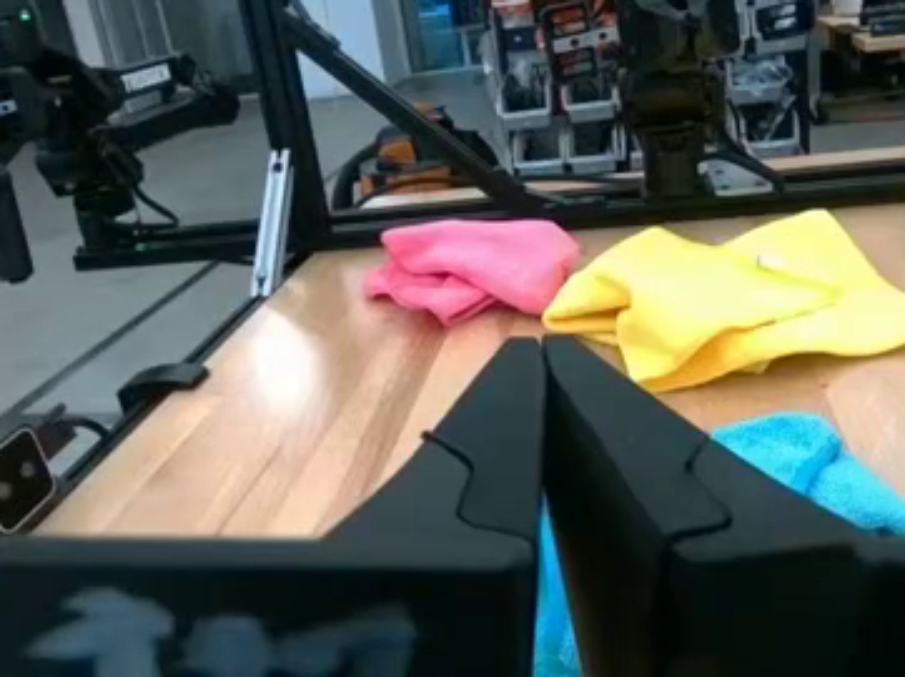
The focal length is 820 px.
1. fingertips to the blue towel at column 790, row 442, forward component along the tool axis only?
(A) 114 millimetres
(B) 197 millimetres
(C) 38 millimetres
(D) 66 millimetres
B
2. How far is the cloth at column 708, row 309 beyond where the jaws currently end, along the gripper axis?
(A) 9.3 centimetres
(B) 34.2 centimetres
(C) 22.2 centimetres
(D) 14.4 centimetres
B
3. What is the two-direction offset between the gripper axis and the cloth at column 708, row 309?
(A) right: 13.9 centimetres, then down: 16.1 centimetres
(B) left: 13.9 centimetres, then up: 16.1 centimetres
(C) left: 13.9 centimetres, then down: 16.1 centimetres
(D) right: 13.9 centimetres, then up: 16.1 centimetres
A
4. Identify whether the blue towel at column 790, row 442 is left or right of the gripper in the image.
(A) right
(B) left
A
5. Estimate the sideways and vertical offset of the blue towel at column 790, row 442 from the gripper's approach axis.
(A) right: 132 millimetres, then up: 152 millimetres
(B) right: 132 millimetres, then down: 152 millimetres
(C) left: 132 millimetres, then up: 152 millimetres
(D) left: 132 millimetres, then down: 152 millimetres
B
